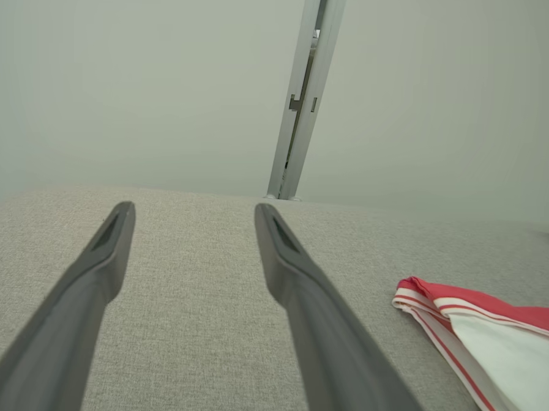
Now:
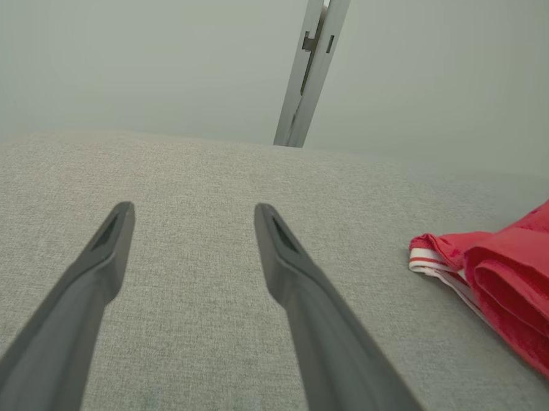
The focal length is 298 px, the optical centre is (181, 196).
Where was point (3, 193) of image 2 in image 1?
[21, 251]
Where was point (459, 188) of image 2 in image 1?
[438, 237]
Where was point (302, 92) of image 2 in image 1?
[290, 151]
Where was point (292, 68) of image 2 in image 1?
[281, 127]
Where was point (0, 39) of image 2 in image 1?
[15, 102]
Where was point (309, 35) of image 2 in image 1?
[295, 97]
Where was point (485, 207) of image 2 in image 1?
[461, 256]
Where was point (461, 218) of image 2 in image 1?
[439, 267]
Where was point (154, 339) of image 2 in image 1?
[162, 389]
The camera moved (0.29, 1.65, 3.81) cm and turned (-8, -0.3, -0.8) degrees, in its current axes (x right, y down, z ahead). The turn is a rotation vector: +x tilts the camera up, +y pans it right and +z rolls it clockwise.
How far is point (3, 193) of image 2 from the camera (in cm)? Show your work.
Match in image 1: (21, 251)
Lens distortion: small
With the camera's turn undone = (21, 251) rotated by (8, 0.3, 0.8) degrees = (25, 207)
Shift in x = 25 - 3 = 22 px
Pixels from centre = 25 - 181 = -156 px
Depth = (focal length * move right - pixels from centre * move ahead) / shift = (298 * 0.29 - (-156) * 3.81) / 22 = (86.42 - (-594.36)) / 22 = 680.78 / 22 = 30.9 cm
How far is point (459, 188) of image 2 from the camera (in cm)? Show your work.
Match in image 1: (438, 237)
Lens distortion: too large to triangulate
Depth by eye: about 36.7 cm
